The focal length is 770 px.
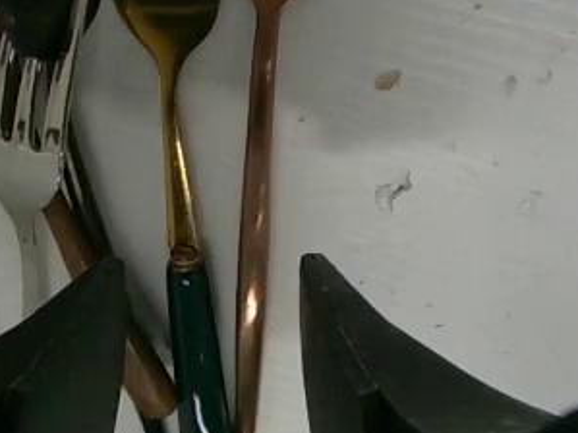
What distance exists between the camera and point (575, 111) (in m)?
0.16

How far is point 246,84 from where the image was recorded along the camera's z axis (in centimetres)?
16.4

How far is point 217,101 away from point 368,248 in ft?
0.17

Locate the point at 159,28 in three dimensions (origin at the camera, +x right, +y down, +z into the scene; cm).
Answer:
(-2.7, -3.9, 15.5)

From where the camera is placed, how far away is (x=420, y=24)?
151 mm

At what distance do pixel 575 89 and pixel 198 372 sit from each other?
0.12 m

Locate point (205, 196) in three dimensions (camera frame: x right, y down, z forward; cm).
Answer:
(-2.0, -0.5, 18.1)

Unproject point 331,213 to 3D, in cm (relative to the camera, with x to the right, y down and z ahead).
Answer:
(1.0, -0.1, 18.0)

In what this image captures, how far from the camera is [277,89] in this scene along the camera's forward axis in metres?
0.16

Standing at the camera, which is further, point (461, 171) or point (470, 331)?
point (470, 331)

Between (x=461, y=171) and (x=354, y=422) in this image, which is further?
(x=461, y=171)

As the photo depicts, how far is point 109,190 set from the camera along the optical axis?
184 millimetres

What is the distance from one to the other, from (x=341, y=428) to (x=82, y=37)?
102 millimetres

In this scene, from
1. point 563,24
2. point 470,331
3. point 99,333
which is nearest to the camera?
point 99,333

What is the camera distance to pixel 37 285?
0.673ft

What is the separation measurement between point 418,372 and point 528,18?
87 millimetres

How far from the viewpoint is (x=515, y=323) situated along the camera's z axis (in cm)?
19.1

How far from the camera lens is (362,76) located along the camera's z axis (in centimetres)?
15.9

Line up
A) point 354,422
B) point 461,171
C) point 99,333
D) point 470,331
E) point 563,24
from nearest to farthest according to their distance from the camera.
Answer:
point 354,422
point 99,333
point 563,24
point 461,171
point 470,331

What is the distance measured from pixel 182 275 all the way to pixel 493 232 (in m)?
0.07

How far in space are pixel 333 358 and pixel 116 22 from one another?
96 millimetres

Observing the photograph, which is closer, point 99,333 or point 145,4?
point 99,333

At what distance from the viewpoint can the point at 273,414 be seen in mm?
222
